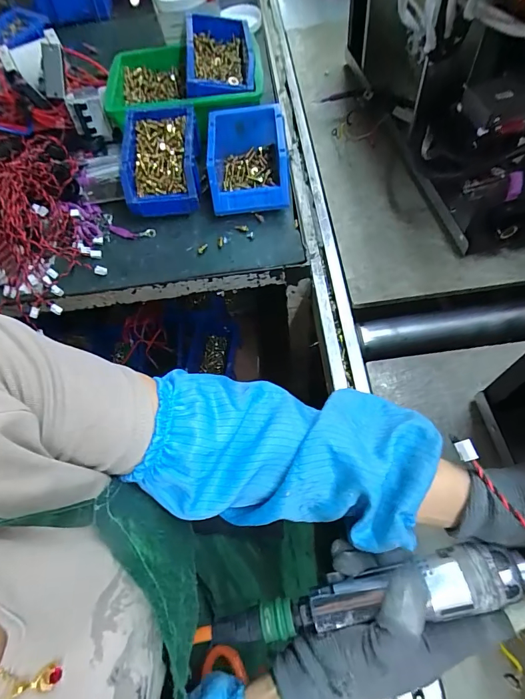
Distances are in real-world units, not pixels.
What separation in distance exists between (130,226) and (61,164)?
6.20 inches

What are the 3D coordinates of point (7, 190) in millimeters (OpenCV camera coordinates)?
(-352, -220, 528)

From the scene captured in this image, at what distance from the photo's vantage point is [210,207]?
0.561 meters

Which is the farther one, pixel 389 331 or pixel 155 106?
pixel 155 106

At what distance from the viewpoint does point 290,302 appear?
1.910 ft

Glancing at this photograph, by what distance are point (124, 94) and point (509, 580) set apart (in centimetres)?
80.8

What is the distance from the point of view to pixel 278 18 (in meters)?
0.912

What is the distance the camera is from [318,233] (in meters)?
0.567

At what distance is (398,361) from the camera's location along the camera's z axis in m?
0.463

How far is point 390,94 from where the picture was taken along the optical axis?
25.72 inches

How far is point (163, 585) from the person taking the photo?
23.6cm

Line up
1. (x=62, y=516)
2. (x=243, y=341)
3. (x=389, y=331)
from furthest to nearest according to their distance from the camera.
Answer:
(x=243, y=341) → (x=389, y=331) → (x=62, y=516)

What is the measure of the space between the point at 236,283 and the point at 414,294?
238 mm

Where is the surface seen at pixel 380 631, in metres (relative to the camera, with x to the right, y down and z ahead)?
(0.073, 0.175, 0.236)

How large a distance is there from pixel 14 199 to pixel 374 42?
2.204 feet

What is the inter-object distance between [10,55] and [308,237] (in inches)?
24.23

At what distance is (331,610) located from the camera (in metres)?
0.271

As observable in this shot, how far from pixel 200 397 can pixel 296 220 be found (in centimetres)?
36.9

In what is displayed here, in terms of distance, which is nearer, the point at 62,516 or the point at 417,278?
the point at 62,516

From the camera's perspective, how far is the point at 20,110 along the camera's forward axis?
0.658 metres

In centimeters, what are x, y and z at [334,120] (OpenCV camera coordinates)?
(12.6, -40.3, 67.3)

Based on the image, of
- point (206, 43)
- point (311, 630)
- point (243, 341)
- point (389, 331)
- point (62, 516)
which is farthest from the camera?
point (243, 341)
